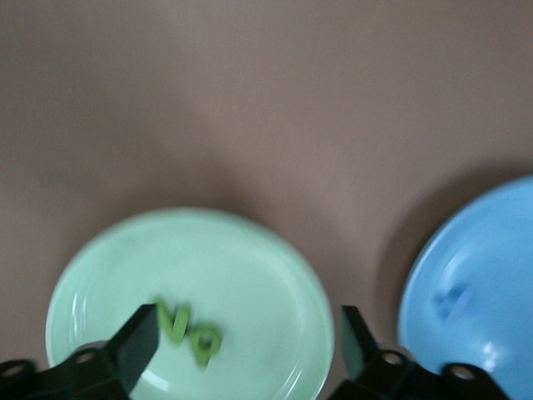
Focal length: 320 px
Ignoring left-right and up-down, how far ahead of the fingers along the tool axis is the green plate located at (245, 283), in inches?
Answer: Along where the gripper points, the separation between its tips and the green plate located at (245, 283) is 2.9in.
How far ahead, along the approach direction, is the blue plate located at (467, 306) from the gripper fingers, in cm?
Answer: For the fingertips to be even with the blue plate located at (467, 306), the arm must advance 8.0cm.
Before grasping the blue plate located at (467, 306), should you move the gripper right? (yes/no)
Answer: yes
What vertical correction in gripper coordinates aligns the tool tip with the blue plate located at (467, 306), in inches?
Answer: The gripper's vertical error to the blue plate located at (467, 306), expressed in its own frame, is 0.9in down.
